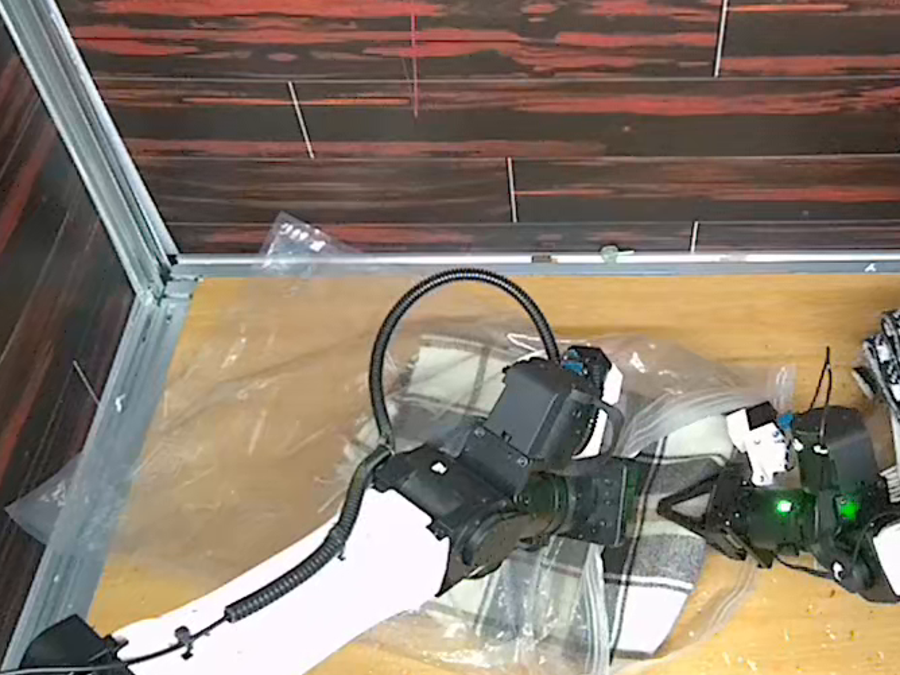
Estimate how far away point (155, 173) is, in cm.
115.8
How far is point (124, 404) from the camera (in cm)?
114.7
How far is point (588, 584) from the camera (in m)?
0.805
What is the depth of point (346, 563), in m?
0.529
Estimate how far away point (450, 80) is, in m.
1.040
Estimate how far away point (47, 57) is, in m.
0.989
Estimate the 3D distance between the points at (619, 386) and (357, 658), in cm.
37.2
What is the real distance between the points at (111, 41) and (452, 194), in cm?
38.9
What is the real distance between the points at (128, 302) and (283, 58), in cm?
41.4
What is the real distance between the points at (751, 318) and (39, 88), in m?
0.812
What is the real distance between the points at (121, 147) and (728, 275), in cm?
73.2
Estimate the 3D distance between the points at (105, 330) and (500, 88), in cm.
55.4
